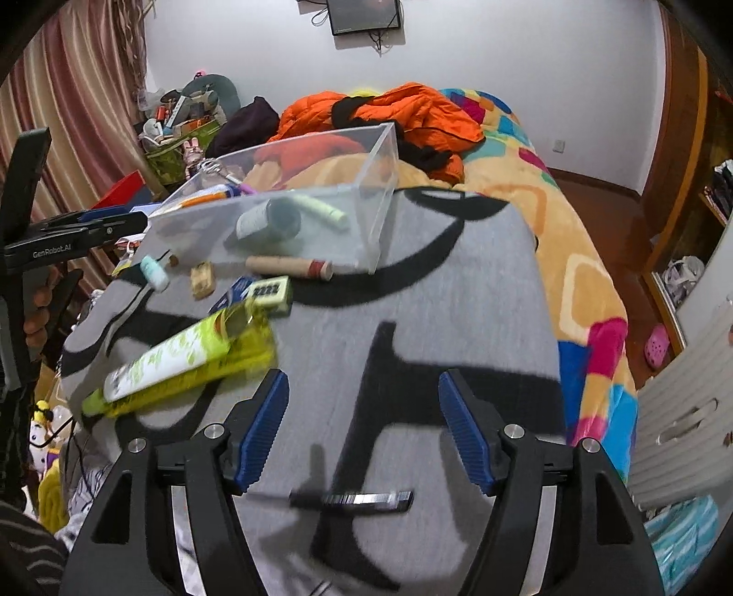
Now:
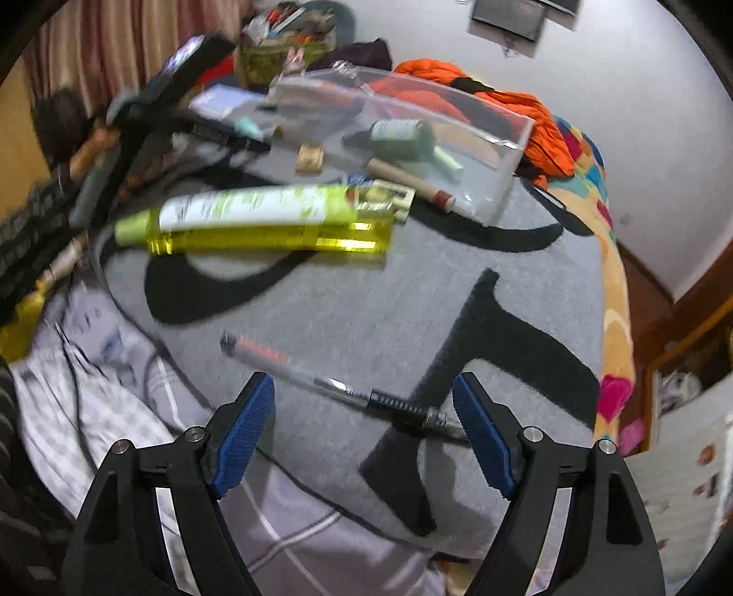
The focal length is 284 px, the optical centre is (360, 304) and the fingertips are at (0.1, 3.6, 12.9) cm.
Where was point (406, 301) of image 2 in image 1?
[305, 397]
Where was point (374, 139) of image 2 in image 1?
[240, 238]
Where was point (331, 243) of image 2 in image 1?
[230, 367]
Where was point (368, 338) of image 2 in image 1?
[281, 444]
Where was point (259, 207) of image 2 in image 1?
[160, 364]
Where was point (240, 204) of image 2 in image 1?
[148, 366]
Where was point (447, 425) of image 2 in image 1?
[371, 503]
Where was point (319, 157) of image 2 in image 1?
[207, 275]
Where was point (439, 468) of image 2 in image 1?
[378, 539]
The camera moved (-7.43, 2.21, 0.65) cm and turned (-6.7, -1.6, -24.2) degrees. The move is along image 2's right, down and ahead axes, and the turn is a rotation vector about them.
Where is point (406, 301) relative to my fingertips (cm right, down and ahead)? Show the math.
In image 1: (305, 397)
Lens distortion: small
Without the rotation = (305, 397) rotated by (6.7, 1.6, 24.2) degrees = (289, 334)
Disparity in x = 289 - 406 = -117 px
Pixels from centre = 289 - 360 = -71 px
Depth = (focal length · move right - pixels from centre · move ahead) / disparity = (284 · (-7.43) - (-71) · 0.65) / (-117) = (-2110.12 - (-46.15)) / (-117) = -2063.97 / (-117) = 17.6 cm
Right of the camera = (x - centre x) · depth / focal length = (406 - 360) · 17.6 / 284 = 2.9 cm
Down from the camera = (y - centre y) · depth / focal length = (301 - 304) · 17.6 / 284 = -0.2 cm
Offset = (right, down, depth) - fingertips = (2.9, -0.2, 17.6) - (0.1, 3.6, 12.9) = (2.8, -3.8, 4.7) cm
Between the fingers? no
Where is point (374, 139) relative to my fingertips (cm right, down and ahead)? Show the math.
In image 1: (240, 238)
Lens distortion: too large to triangulate
Depth by eye ≈ 22.1 cm
Right of the camera ≈ 1.2 cm
Down from the camera ≈ -14.7 cm
Offset = (right, down, depth) - fingertips = (1.2, -14.7, 22.1) - (0.1, 3.6, 12.9) = (1.1, -18.3, 9.2) cm
Between the fingers? no
